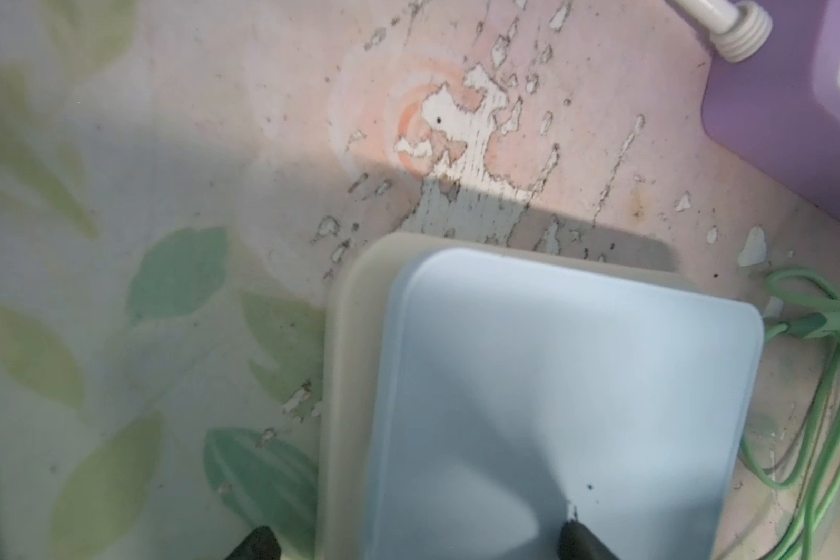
**The purple power strip near [781, 114]: how far in front of the fingers, along the direction the hand points? Report lengths in cm. Format: JSON**
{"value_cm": 7.6}

**can u tell if the purple power strip near [781, 114] is left or right of gripper
Format: JSON**
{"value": "right"}

**In the camera on the hand, the purple power strip near [781, 114] is how much up or down from the gripper center line? Report lengths in cm. Format: JSON Count up as positive.**
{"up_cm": 9.5}

